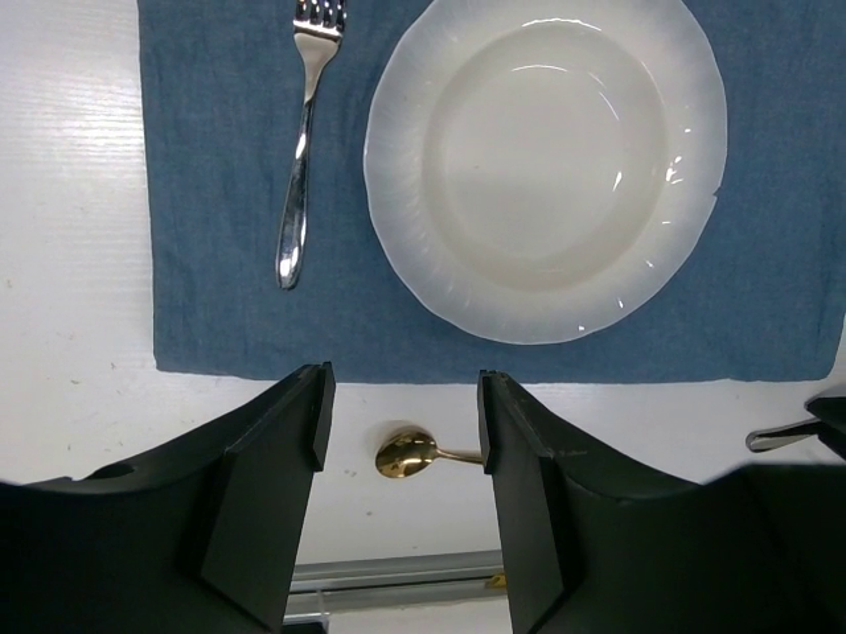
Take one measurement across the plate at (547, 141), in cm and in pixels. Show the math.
Real span: about 20.7 cm
Edge pixels: (365, 172), (722, 172)
Span in the image = 722 - 365 = 357 px
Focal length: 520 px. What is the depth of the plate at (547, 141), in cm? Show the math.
Depth = focal length * real span / span in the image = 520 * 20.7 / 357 = 30.2 cm
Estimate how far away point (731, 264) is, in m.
0.36
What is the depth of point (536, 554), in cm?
8.2
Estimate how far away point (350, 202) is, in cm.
30.9
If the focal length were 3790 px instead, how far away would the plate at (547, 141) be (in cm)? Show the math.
Depth = focal length * real span / span in the image = 3790 * 20.7 / 357 = 219.8 cm
